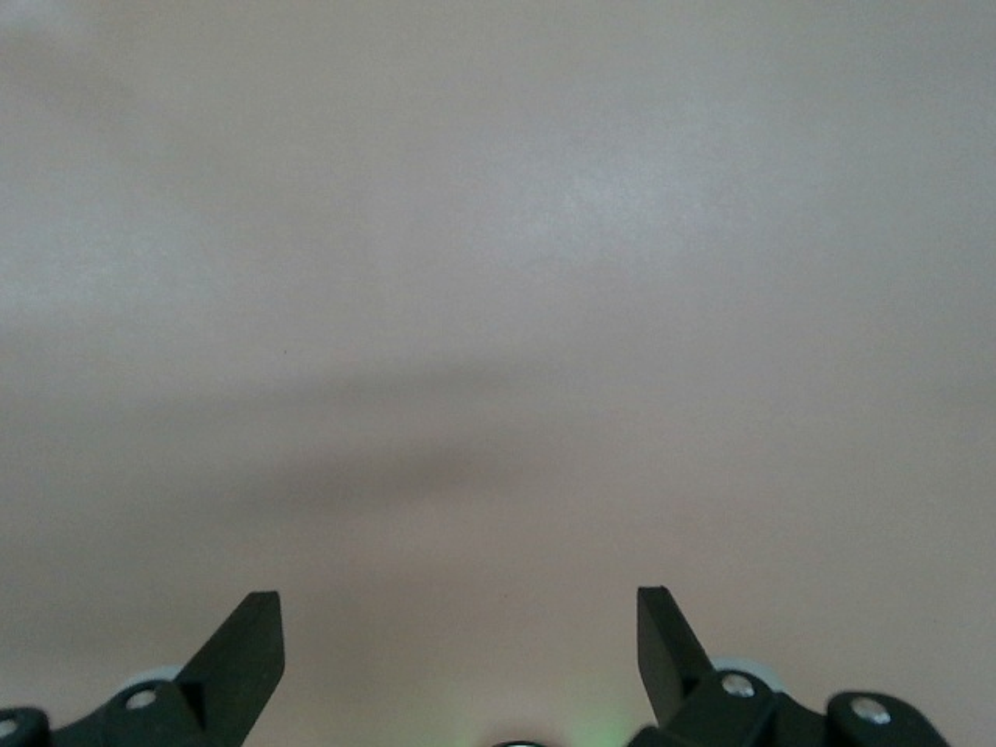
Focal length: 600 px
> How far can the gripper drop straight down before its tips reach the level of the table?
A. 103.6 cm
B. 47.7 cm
B
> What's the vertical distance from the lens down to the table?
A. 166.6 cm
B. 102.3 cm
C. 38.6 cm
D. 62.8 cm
D
